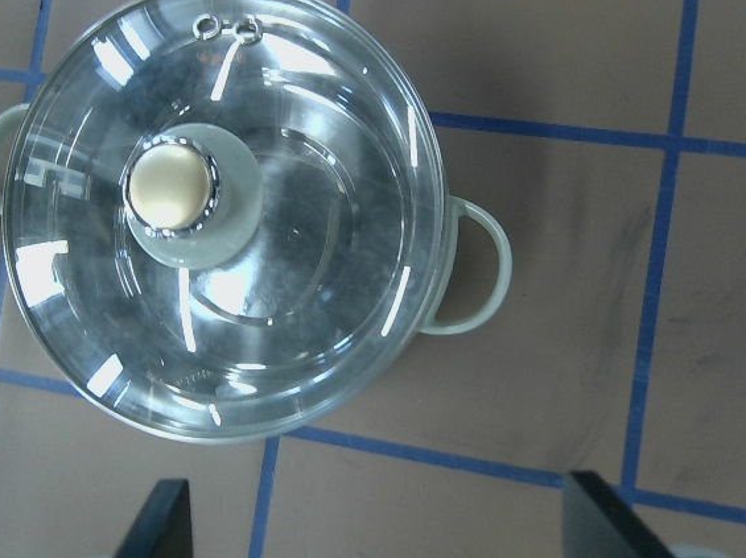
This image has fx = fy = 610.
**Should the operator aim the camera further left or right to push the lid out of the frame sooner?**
right

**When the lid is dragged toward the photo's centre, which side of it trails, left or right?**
left

